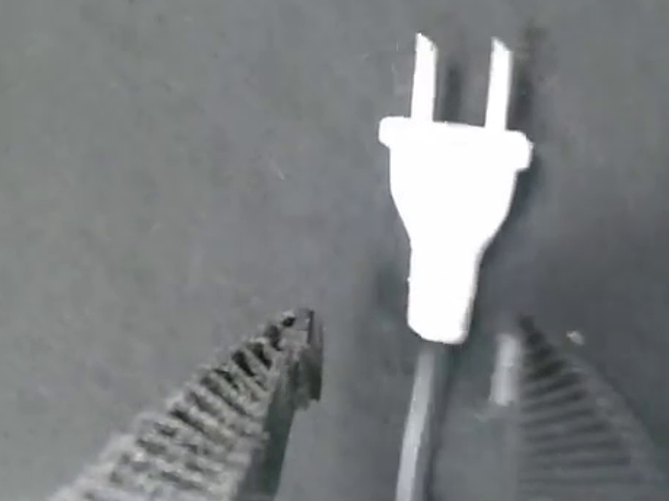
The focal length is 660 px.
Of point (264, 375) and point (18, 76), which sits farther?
point (18, 76)

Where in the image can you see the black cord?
(411,472)

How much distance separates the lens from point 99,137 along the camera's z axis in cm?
14.4

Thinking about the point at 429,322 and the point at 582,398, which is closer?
the point at 582,398

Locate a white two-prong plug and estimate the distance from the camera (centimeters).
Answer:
(455, 187), 11.7 centimeters

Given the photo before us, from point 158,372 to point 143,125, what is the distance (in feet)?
0.18

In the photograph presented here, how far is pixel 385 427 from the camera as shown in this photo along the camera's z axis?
13.7 cm

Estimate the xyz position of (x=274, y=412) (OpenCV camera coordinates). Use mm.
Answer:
(-9, 25, 103)

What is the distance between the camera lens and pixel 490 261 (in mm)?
124

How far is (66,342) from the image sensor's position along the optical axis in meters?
0.16

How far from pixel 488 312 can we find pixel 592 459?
4.4 centimetres

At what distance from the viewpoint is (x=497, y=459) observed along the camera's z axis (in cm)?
13.1

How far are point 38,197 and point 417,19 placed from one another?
0.303 ft

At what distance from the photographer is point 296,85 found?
12.9cm

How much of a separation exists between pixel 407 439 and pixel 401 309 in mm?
27

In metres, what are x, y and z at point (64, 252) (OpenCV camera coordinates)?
(-0.060, 0.000, 0.152)

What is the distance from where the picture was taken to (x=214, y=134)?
0.14 metres

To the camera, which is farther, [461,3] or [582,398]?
[461,3]

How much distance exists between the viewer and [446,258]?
120 mm
